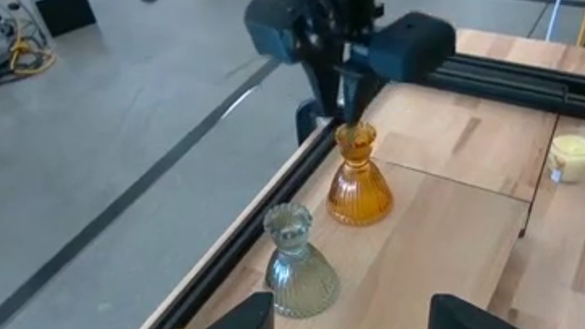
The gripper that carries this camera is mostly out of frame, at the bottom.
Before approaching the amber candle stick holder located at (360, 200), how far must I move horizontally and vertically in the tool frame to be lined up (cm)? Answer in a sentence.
The in-plane displacement from the gripper axis to the amber candle stick holder located at (360, 200) amounts to 4.3 cm right and 10.2 cm down.
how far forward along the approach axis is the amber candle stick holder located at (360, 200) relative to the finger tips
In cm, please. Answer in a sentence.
The approach-axis offset between the TCP and the amber candle stick holder located at (360, 200) is 40.7 cm.
